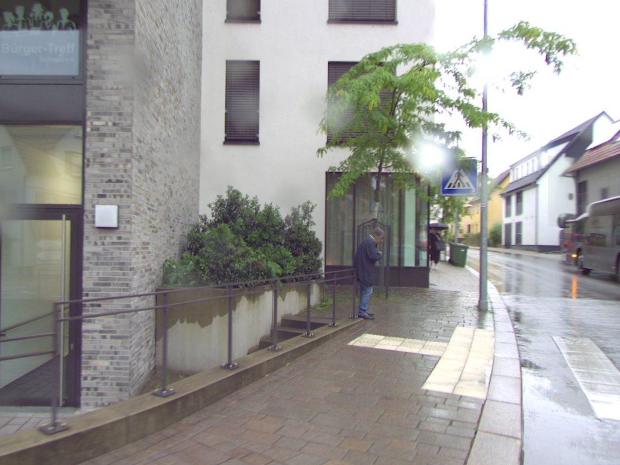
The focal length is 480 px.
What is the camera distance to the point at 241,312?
7.73 meters

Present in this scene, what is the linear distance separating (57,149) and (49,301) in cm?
247

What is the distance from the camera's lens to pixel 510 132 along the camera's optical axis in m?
10.6

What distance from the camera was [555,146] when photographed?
45351 millimetres

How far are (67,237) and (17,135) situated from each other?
2.10 m

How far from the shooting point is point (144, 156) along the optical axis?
6441 millimetres

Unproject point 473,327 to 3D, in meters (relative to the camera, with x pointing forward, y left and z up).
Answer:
(8.59, -2.70, -1.53)

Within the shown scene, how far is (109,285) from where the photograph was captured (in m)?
5.75

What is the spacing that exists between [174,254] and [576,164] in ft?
116

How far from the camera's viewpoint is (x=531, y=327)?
8.94m

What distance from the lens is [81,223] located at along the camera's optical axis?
585 cm

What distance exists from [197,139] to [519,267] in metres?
17.3

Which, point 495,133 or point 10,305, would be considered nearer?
point 10,305

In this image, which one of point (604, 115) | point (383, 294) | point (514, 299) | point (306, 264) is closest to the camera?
point (306, 264)

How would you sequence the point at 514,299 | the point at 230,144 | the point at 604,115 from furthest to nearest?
the point at 604,115 > the point at 230,144 > the point at 514,299

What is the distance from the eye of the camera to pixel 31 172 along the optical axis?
6.99m

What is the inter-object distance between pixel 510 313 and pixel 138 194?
793cm

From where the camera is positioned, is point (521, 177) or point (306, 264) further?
point (521, 177)

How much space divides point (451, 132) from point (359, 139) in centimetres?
264

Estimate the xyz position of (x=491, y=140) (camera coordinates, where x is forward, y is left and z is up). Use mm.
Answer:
(11115, -3825, 1889)

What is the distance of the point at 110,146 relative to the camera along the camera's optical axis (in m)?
5.79

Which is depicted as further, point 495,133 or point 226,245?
point 495,133

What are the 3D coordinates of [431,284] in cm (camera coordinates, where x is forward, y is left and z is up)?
(1503, -353, -149)
